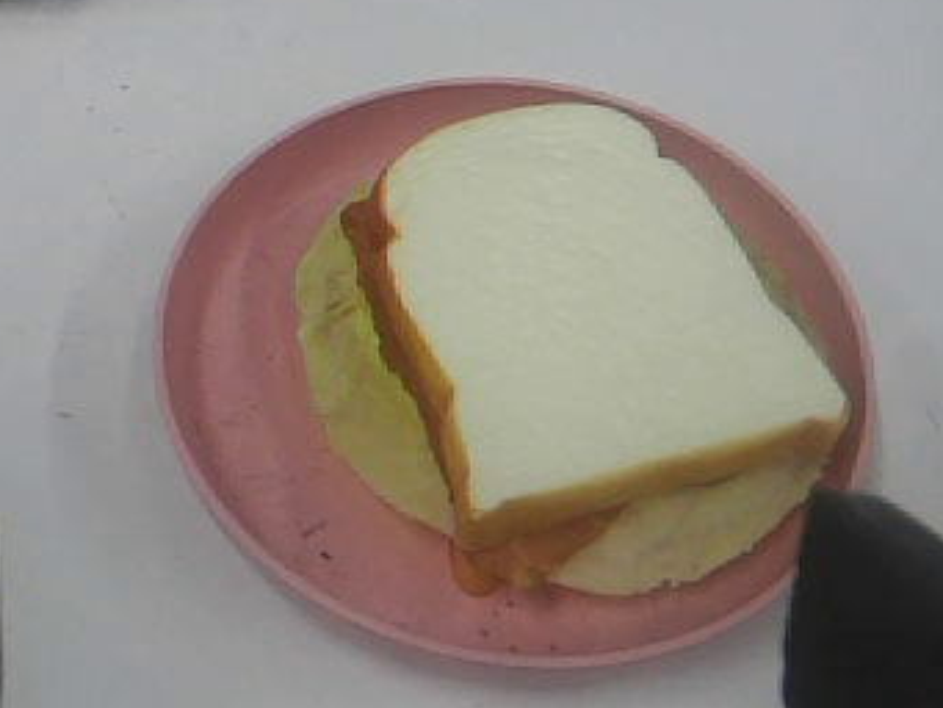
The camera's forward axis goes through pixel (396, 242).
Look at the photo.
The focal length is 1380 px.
[request] position of the sandwich wrt camera, x forward, y left, z up, units cm?
[reply] (36.8, -4.3, -3.4)
